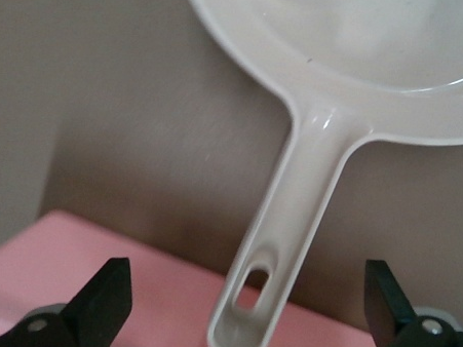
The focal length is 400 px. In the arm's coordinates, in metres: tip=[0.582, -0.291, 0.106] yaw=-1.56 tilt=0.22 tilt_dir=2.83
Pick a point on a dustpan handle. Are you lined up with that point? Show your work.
Dustpan handle: at (280, 231)
Where the gripper would land: (253, 258)
Offset right in the picture ≈ 0.012 m
Offset up in the picture ≈ 0.011 m
Picture right, in the arm's axes = (cos(yaw), sin(yaw)) = (cos(-1.56), sin(-1.56)) = (0.011, -1.000)
Picture up, in the arm's axes = (-sin(yaw), cos(yaw)) = (1.000, 0.011)
Move = offset right * picture right + offset up * picture up = 0.012 * (0.011, -1.000) + 0.011 * (1.000, 0.011) = (0.011, -0.012) m
Goal = tip + move = (0.582, -0.291) + (0.011, -0.012) = (0.593, -0.303) m
Distance to move = sqrt(0.011^2 + (-0.012)^2) = 0.016 m
Lined up (within 0.02 m)? 0.016 < 0.02, so yes
